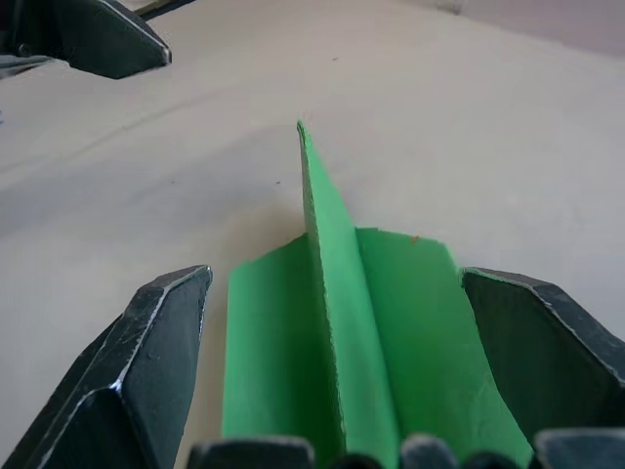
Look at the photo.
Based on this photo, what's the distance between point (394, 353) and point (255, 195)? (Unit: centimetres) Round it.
10
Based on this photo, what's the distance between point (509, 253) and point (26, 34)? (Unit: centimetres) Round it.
19
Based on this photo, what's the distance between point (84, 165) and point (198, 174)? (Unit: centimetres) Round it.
9
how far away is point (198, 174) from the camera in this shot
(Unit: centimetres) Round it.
21
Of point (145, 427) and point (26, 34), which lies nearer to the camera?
point (145, 427)
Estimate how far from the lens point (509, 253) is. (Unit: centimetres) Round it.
13
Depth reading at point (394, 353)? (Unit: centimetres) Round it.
12
